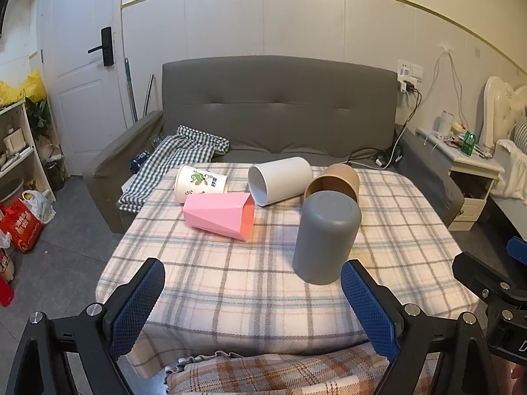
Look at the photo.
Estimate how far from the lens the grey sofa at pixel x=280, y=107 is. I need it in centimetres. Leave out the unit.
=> 98.2
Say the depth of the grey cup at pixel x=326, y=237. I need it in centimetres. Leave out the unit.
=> 22.7
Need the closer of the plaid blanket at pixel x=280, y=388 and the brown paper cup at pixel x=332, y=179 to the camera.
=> plaid blanket
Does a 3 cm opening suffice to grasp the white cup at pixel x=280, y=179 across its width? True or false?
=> False.
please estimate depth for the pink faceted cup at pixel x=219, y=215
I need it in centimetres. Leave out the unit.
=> 31.3
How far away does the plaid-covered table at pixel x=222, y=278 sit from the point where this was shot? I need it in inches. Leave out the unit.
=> 11.0
